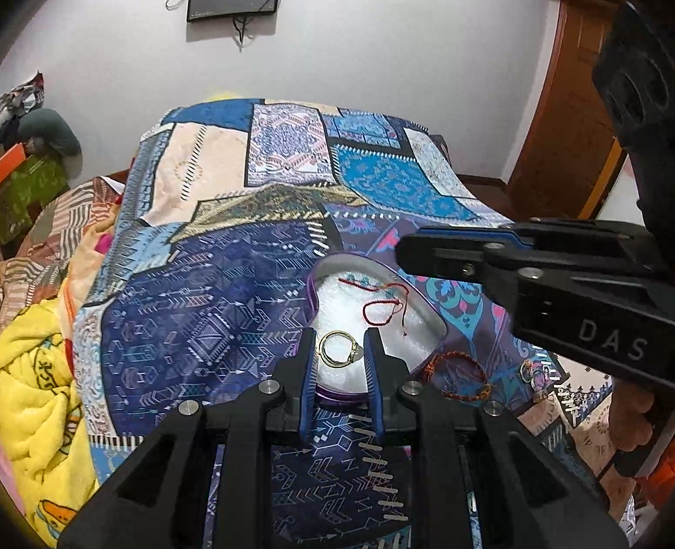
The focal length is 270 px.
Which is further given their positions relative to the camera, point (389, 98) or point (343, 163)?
point (389, 98)

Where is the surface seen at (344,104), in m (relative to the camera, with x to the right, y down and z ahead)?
(0.031, -0.887, 1.197)

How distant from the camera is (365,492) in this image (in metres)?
0.113

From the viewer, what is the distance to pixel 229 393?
0.143 meters

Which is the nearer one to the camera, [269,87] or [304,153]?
[304,153]

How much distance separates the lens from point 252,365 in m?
0.160

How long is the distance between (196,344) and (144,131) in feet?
4.574

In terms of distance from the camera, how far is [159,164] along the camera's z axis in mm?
355

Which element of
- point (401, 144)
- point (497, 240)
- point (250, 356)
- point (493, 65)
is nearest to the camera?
point (497, 240)

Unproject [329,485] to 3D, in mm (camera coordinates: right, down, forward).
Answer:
(-5, 118, 115)

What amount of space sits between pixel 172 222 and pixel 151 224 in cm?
4.0

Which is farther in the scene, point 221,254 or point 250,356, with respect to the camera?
point 221,254

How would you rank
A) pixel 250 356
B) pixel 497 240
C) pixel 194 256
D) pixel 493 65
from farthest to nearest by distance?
pixel 493 65 > pixel 194 256 > pixel 250 356 > pixel 497 240

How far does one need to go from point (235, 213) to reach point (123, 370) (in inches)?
8.45

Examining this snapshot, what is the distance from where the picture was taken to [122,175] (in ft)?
1.871

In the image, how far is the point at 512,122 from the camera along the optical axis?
1.476m

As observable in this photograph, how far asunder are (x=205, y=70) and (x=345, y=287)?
1.303 m

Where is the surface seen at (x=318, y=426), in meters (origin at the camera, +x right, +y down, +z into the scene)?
(-0.012, 0.091, 0.142)

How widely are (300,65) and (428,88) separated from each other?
0.746m

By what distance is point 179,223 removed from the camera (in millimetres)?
279

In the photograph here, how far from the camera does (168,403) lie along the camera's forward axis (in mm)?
127

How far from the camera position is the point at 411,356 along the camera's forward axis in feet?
0.509

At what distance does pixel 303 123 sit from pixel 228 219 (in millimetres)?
409
